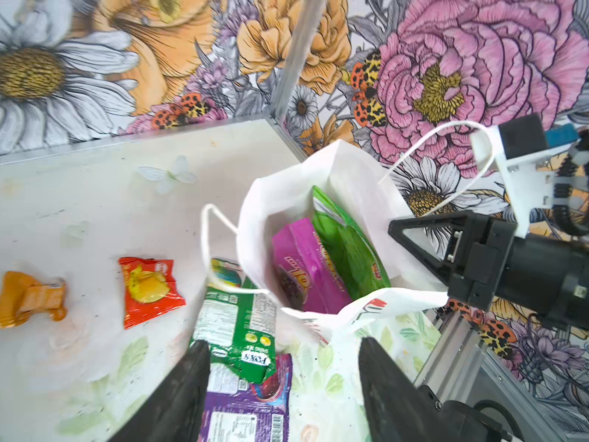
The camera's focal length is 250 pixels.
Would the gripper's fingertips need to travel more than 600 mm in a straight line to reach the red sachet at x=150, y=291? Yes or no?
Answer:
No.
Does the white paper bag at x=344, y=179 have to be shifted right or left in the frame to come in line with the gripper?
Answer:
Left.
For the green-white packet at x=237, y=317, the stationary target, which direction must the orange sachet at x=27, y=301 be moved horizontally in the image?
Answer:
Right.
